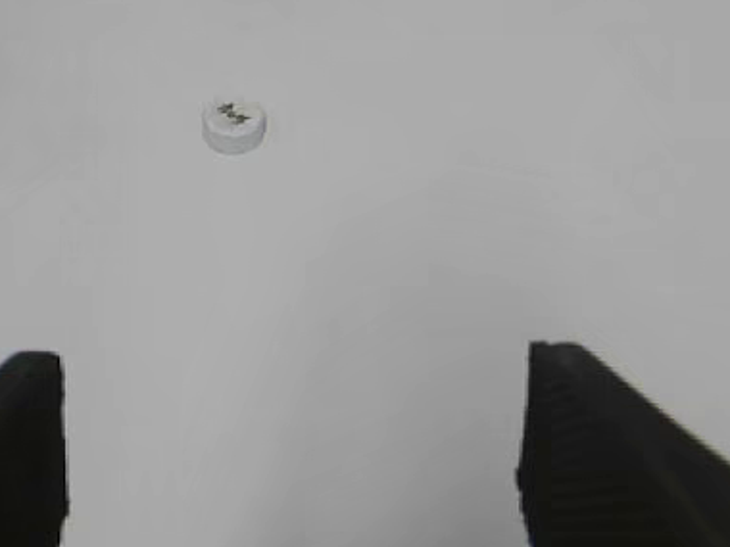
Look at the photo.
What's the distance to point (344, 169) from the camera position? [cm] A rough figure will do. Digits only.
45
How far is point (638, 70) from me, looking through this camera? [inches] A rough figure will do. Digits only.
20
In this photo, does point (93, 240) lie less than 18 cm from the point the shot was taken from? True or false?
false
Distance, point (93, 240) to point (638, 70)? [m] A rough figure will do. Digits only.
0.29
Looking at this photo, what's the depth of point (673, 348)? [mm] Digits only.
410
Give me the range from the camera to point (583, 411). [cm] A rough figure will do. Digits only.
10
